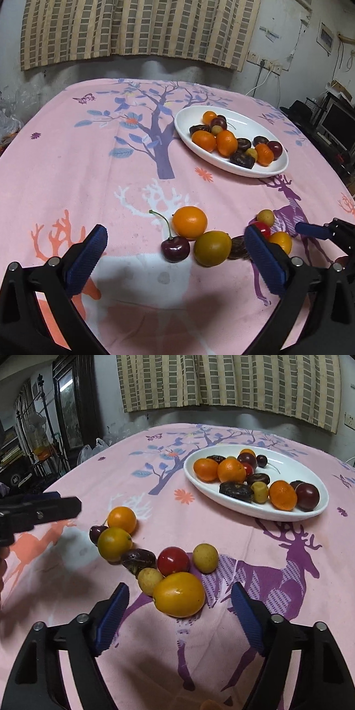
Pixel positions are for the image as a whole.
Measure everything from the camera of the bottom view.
dist the red tomato @ (173, 560) to the large orange-yellow fruit @ (178, 594) (centimetres): 3.5
estimated depth of the large orange-yellow fruit @ (178, 594) (centimetres): 11.7
Euclidean distance the pale yellow round fruit @ (205, 557) to the small yellow fruit @ (150, 577) (centimetres): 5.2
the spot at (125, 402) / the wrinkled dark date @ (138, 559) distance (centimetres): 135.0
